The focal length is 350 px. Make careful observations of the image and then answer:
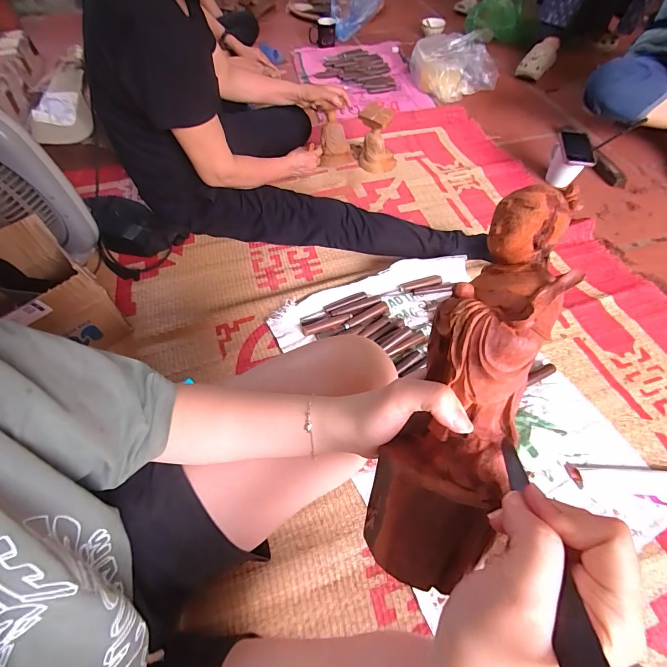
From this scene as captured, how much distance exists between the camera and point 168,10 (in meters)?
0.594

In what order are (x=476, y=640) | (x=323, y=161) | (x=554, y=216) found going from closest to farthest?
(x=476, y=640) < (x=554, y=216) < (x=323, y=161)

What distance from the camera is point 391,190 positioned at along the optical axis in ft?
3.391

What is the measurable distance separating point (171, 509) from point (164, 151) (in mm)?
679

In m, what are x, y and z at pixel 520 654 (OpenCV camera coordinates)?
(0.078, 0.134, 0.161)

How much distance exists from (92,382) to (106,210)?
793mm

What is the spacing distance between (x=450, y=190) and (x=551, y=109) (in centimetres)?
63.3

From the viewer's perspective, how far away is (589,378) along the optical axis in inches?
29.37

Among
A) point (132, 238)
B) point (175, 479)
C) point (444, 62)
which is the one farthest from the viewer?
point (444, 62)

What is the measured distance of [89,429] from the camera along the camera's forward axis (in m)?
0.253

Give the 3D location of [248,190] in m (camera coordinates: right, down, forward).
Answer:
(-0.211, -0.352, 0.823)

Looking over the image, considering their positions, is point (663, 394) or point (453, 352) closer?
point (453, 352)

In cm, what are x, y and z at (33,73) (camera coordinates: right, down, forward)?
(-116.8, -101.3, 123.3)

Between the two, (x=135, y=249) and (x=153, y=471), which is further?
(x=135, y=249)

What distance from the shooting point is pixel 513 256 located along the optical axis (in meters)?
0.232

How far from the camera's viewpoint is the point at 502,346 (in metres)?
0.209

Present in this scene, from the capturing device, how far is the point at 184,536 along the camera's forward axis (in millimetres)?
352

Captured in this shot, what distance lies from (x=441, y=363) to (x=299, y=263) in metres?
0.681

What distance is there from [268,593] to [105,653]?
0.333 metres

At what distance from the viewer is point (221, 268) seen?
86.1cm

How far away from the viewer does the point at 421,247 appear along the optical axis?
852 mm

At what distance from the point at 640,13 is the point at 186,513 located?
2.291 metres

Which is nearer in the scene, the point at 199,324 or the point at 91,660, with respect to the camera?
the point at 91,660
